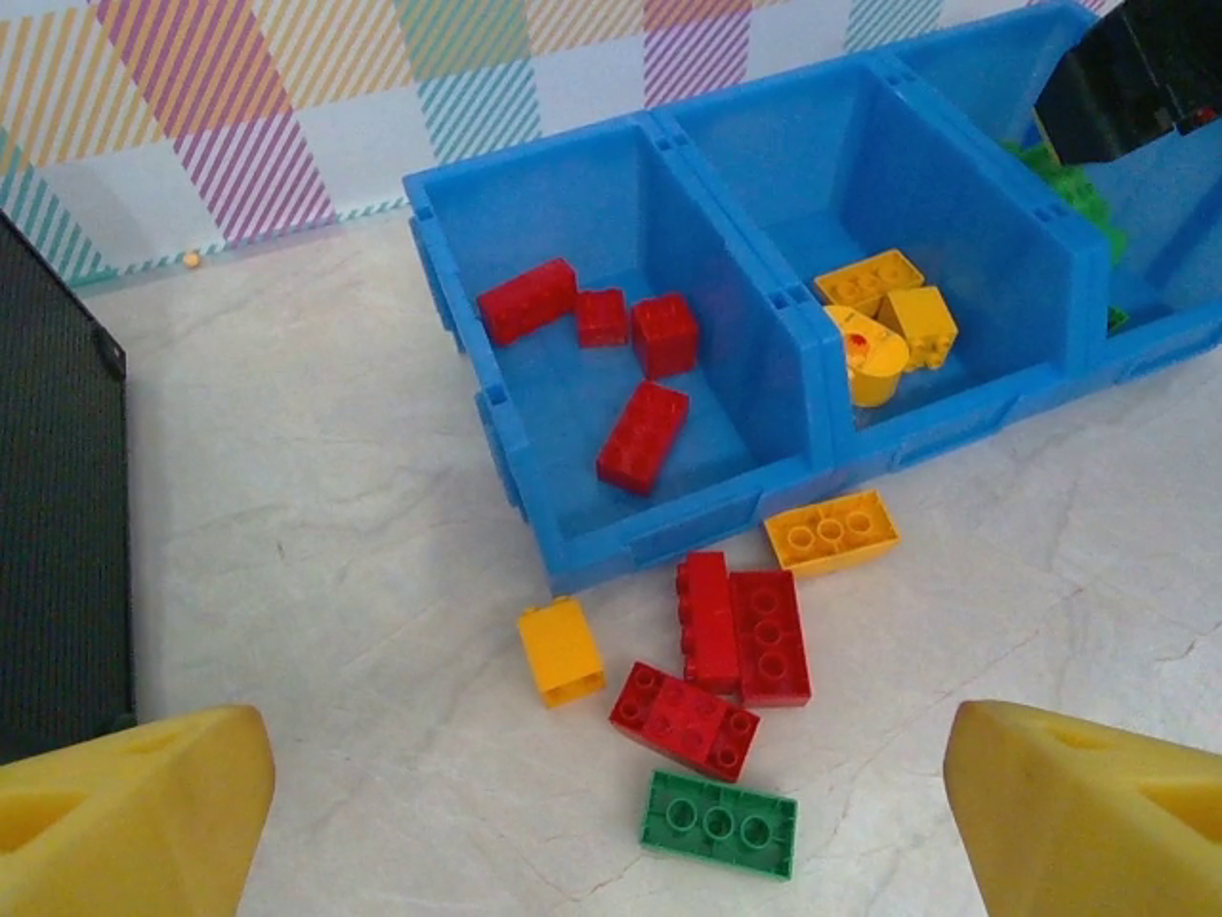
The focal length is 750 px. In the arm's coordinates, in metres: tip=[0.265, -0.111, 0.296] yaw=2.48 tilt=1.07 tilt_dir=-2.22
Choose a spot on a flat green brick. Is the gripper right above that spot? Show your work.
Flat green brick: at (718, 824)
Spot straight below the gripper: below the picture
Offset right in the picture ≈ 0.043 m
Offset up in the picture ≈ 0.033 m
Picture right, in the arm's axes = (cos(yaw), sin(yaw)) = (cos(2.48), sin(2.48)) = (-0.789, 0.614)
Picture up, in the arm's axes = (-sin(yaw), cos(yaw)) = (-0.614, -0.789)
Move = offset right × picture right + offset up × picture up = 0.043 × (-0.789, 0.614) + 0.033 × (-0.614, -0.789) = (-0.054, 0.000) m
Target = tip + move = (0.265, -0.111) + (-0.054, 0.000) = (0.211, -0.111) m
Length of the move = √((-0.054)² + 0.000²) = 0.054 m
Lined up (within 0.02 m)? 0.054 ≥ 0.02, so no
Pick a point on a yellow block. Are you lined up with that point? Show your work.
Yellow block: at (562, 648)
Spot straight below the gripper: below the picture
Offset right in the picture ≈ -0.026 m
Offset up in the picture ≈ 0.108 m
Picture right, in the arm's axes = (cos(yaw), sin(yaw)) = (cos(2.48), sin(2.48)) = (-0.789, 0.614)
Picture up, in the arm's axes = (-sin(yaw), cos(yaw)) = (-0.614, -0.789)
Move = offset right × picture right + offset up × picture up = -0.026 × (-0.789, 0.614) + 0.108 × (-0.614, -0.789) = (-0.046, -0.101) m
Target = tip + move = (0.265, -0.111) + (-0.046, -0.101) = (0.219, -0.212) m
Length of the move = √((-0.046)² + (-0.101)²) = 0.111 m
Lined up (within 0.02 m)? 0.111 ≥ 0.02, so no
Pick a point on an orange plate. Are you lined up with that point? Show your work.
Orange plate: at (833, 532)
Spot straight below the gripper: below the picture
Offset right in the picture ≈ 0.116 m
Offset up in the picture ≈ 0.172 m
Picture right, in the arm's axes = (cos(yaw), sin(yaw)) = (cos(2.48), sin(2.48)) = (-0.789, 0.614)
Picture up, in the arm's axes = (-sin(yaw), cos(yaw)) = (-0.614, -0.789)
Move = offset right × picture right + offset up × picture up = 0.116 × (-0.789, 0.614) + 0.172 × (-0.614, -0.789) = (-0.197, -0.064) m
Target = tip + move = (0.265, -0.111) + (-0.197, -0.064) = (0.068, -0.175) m
Length of the move = √((-0.197)² + (-0.064)²) = 0.207 m
Lined up (within 0.02 m)? 0.207 ≥ 0.02, so no
